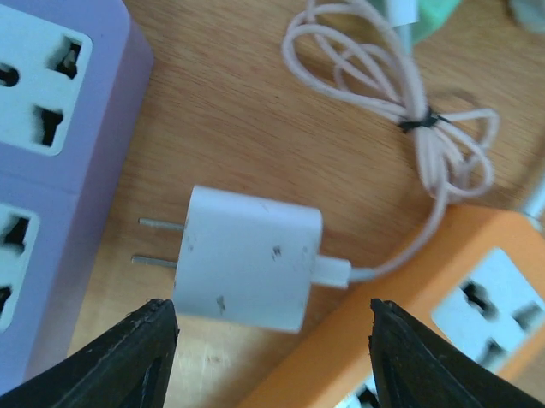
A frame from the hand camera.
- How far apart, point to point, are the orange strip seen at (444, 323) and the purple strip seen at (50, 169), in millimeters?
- 128 mm.
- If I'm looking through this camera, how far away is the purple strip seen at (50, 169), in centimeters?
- 9 cm.
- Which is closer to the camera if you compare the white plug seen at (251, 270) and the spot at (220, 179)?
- The white plug seen at (251, 270).
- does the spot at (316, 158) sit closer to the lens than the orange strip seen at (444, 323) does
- No.
